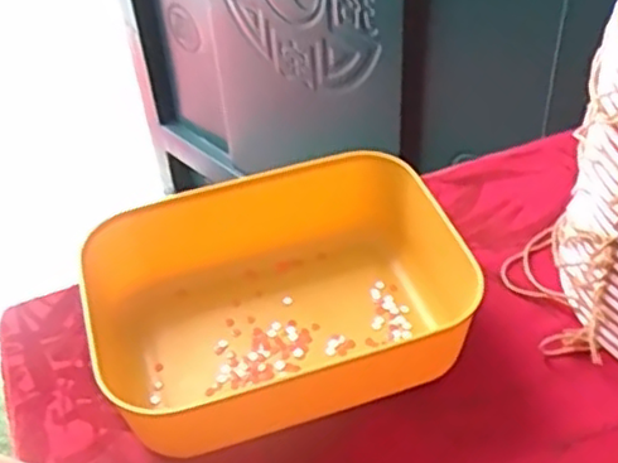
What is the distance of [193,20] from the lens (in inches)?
43.48

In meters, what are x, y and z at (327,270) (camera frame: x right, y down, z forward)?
(0.011, 0.024, 0.486)

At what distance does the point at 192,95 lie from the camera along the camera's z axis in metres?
1.237

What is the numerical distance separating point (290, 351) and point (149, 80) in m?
0.897

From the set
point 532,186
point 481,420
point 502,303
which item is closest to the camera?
point 481,420

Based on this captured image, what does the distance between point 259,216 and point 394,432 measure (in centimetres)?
15.0

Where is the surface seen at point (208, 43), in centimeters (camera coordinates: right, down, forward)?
(-14.0, -26.3, 111.3)

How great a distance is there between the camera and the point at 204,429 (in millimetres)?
367

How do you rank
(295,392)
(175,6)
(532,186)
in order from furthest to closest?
(175,6) > (532,186) > (295,392)

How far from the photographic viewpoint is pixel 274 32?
0.933 metres

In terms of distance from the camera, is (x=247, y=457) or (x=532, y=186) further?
(x=532, y=186)

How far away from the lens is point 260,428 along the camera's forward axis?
38.6 cm

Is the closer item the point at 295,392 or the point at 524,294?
the point at 295,392

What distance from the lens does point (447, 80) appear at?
2.505 feet

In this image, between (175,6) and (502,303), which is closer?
(502,303)

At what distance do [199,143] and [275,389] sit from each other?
0.950m

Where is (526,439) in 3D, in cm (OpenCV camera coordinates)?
(10.8, 10.3, 39.7)

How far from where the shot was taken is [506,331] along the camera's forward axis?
44.8 cm

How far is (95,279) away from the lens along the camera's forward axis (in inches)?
17.47

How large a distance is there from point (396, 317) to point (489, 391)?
0.067 m

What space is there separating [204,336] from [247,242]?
63mm

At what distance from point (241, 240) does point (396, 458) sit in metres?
0.159

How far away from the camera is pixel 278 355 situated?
17.37 inches
